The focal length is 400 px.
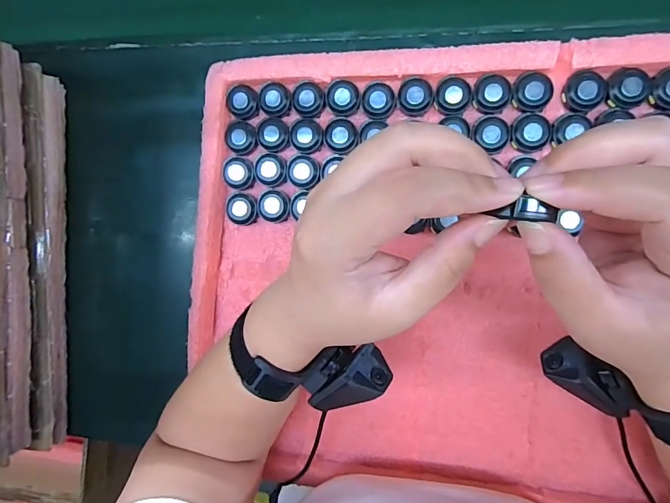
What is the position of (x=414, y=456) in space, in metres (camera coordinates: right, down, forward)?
(0.070, 0.181, 0.353)

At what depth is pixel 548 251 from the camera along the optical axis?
0.151m

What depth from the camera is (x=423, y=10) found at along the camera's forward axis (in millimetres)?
384

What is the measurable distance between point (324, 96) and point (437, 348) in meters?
0.239

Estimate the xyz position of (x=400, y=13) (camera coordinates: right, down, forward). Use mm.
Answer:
(63, -229, 387)

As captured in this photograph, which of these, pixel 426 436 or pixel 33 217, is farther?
pixel 33 217

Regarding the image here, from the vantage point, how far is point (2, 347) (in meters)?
0.361

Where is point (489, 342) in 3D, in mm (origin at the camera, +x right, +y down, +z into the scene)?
(132, 78, 342)

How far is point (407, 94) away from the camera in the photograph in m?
0.331

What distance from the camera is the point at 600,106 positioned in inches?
12.29

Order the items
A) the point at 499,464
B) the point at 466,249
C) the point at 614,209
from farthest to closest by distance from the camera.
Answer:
the point at 499,464, the point at 466,249, the point at 614,209

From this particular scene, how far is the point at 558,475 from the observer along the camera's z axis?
0.331m

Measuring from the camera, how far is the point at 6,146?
35.9cm

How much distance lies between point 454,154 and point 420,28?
0.281 meters

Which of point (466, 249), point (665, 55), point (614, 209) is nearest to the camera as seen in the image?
point (614, 209)

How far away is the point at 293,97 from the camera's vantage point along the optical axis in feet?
1.152

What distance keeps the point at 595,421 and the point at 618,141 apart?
0.278 metres

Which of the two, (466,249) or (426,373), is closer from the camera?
(466,249)

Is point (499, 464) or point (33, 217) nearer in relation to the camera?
point (499, 464)

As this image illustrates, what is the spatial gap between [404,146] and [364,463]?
0.314m

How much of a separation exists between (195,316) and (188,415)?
0.333 feet

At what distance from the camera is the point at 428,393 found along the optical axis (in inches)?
13.73

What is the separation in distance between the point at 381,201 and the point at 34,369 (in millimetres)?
420
